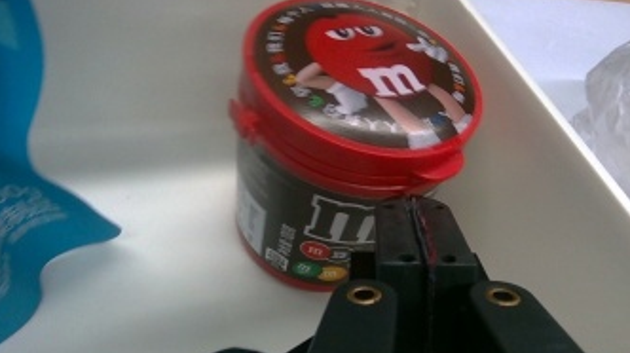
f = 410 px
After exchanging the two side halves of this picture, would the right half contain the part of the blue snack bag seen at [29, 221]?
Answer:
yes
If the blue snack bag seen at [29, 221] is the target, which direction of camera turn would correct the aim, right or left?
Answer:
left
